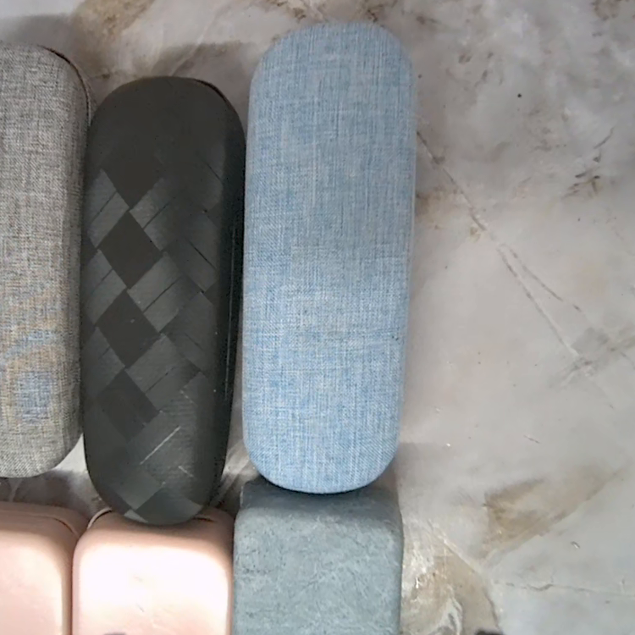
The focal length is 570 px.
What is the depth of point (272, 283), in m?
0.201
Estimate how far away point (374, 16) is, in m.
0.223
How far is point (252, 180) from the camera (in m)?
0.202
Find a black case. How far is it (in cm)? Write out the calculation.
Position in the image: (165, 156)
Edges: (82, 298), (239, 303)
Apparent size = sqrt((239 - 82)^2 + (303 - 298)^2) = 157 px
Physical size: about 5.9 cm
Distance from the camera = focal length * physical size / apparent size = 570 * 5.9 / 157 = 21.4 cm
